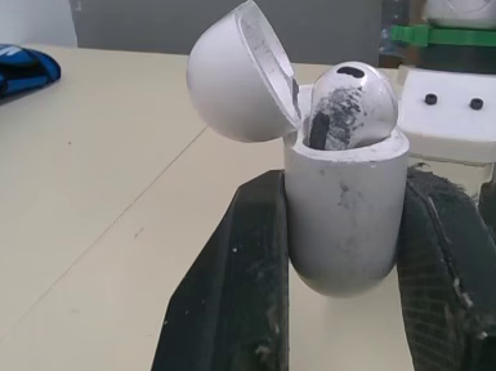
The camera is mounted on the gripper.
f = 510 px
Any idea how wide the earbud is? I'd estimate 0.5 inches.
What's the depth of the earbud in this frame? 3.1 inches.
